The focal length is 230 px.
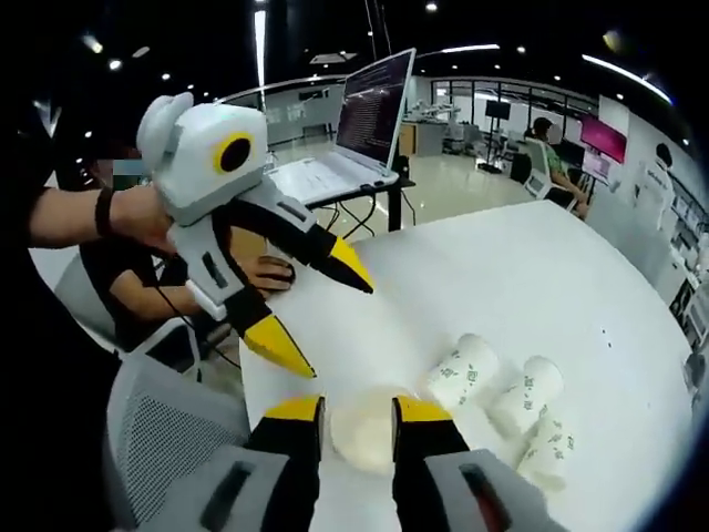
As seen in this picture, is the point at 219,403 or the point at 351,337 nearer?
the point at 219,403

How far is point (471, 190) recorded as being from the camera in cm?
254.6

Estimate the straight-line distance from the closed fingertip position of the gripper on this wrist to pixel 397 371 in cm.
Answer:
16.7

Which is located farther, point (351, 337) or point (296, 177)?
point (296, 177)

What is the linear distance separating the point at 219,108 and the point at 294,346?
15.3 cm

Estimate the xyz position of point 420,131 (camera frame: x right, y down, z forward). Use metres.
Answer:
(1.216, -2.903, 3.598)

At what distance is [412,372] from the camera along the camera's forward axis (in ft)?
0.904

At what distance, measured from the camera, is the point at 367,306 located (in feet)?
1.204

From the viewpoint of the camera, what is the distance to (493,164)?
3.435m

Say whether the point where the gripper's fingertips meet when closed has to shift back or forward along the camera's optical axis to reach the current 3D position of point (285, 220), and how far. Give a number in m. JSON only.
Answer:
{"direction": "forward", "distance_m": 0.036}

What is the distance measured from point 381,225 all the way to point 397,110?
173.9 cm

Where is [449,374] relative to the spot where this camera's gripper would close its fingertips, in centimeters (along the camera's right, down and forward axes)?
(8.4, 3.8, 8.6)

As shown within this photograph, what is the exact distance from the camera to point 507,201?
2315 millimetres

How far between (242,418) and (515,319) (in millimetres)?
439

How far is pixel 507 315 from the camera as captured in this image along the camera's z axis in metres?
0.322

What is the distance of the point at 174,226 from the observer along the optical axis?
0.367 feet

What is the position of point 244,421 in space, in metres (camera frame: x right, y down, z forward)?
(-0.151, 0.186, 0.247)

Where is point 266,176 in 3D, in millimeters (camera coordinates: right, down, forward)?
(-74, -88, 167)

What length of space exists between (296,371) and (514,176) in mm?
4182

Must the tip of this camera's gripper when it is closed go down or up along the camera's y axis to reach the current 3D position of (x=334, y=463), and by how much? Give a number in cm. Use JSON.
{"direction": "down", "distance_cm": 14.1}

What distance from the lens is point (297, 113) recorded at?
4.371 meters

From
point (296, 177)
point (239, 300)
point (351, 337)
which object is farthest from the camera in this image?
point (296, 177)

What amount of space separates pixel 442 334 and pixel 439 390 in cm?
12.0

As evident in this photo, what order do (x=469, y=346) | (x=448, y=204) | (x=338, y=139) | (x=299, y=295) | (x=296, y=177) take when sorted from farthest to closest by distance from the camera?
1. (x=448, y=204)
2. (x=338, y=139)
3. (x=296, y=177)
4. (x=299, y=295)
5. (x=469, y=346)

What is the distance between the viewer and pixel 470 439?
0.199m

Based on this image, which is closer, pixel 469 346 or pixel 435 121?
pixel 469 346

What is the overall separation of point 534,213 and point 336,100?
5899mm
